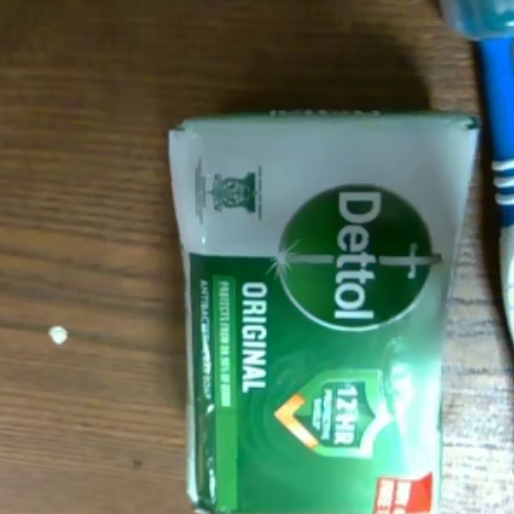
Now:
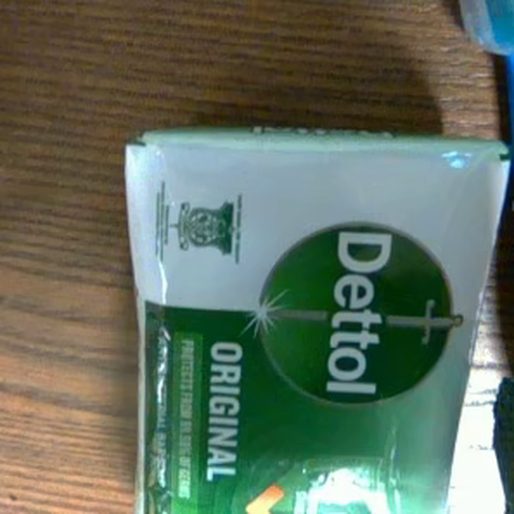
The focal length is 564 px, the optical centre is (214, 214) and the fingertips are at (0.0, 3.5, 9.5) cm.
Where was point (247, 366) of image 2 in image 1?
[271, 300]
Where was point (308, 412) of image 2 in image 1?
[321, 336]
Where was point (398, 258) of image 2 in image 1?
[387, 211]
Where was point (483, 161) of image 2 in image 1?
[453, 131]
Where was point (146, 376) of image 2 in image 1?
[192, 313]
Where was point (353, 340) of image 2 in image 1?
[354, 276]
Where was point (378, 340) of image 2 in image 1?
[373, 276]
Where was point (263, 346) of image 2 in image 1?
[283, 285]
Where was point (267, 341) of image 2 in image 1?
[285, 280]
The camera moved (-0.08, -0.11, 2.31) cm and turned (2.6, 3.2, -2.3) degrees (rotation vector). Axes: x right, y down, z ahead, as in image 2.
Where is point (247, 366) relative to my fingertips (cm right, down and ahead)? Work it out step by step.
Same point in image 1: (271, 300)
Lens distortion: small
Corrected for the turn = (271, 300) rotated by (-2.6, -3.2, 2.3) degrees = (236, 328)
Shift in y = 328 − 366 = -38 px
Pixels from centre = 328 − 214 = 114 px
Depth = (focal length × move down − pixels from centre × move ahead) ÷ shift = (564 × (-0.11) − 114 × 2.31) ÷ (-38) = (-62.04 − 263.34) ÷ (-38) = -325.38 ÷ (-38) = 8.6 cm
Right of the camera = (x − centre x) × depth ÷ focal length = (247 − 214) × 8.6 ÷ 564 = 0.5 cm
Down from the camera = (y − centre y) × depth ÷ focal length = (366 − 214) × 8.6 ÷ 564 = 2.3 cm
From the fingertips = (right, down, depth) − fingertips = (0.5, 2.3, 8.6) − (0.0, 3.5, 9.5) = (0.5, -1.2, -0.9) cm
Would the fingertips close on that exact spot? maybe
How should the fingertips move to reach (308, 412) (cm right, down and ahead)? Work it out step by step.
Same point in image 1: (321, 336)
Lens distortion: small
Corrected for the turn = (321, 336) rotated by (-2.6, -3.2, 2.3) degrees = (284, 365)
Shift in y = 365 − 412 = -47 px
Pixels from centre = 365 − 214 = 151 px
Depth = (focal length × move down − pixels from centre × move ahead) ÷ shift = (564 × (-0.11) − 151 × 2.31) ÷ (-47) = (-62.04 − 348.81) ÷ (-47) = -410.85 ÷ (-47) = 8.7 cm
Right of the camera = (x − centre x) × depth ÷ focal length = (308 − 214) × 8.7 ÷ 564 = 1.4 cm
Down from the camera = (y − centre y) × depth ÷ focal length = (412 − 214) × 8.7 ÷ 564 = 3.1 cm
From the fingertips = (right, down, depth) − fingertips = (1.4, 3.1, 8.7) − (0.0, 3.5, 9.5) = (1.4, -0.4, -0.8) cm
Would the fingertips close on that exact spot? yes
